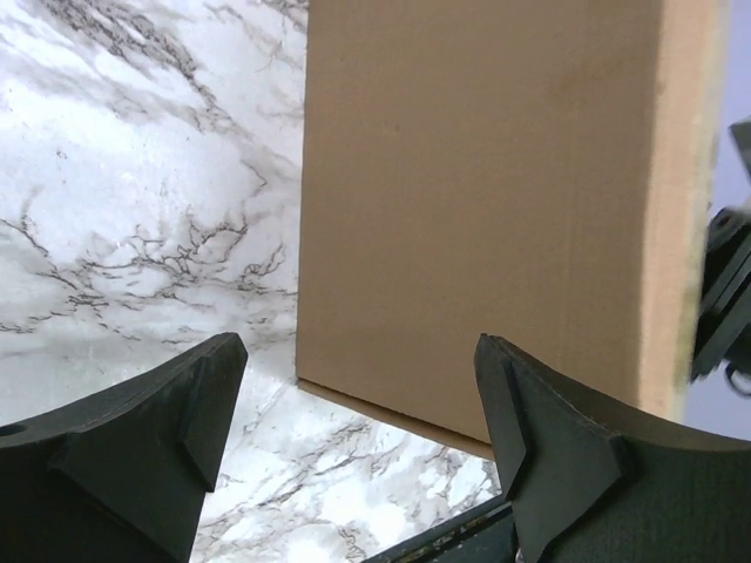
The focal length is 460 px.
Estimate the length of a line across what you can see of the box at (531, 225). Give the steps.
True span ≈ 19.0 cm
Endpoints: (302, 216), (703, 232)
Span in pixels = √((703 − 302)² + (232 − 216)²) = 401 px
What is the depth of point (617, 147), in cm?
14.9
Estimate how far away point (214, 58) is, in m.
0.224
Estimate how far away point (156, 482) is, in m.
0.093
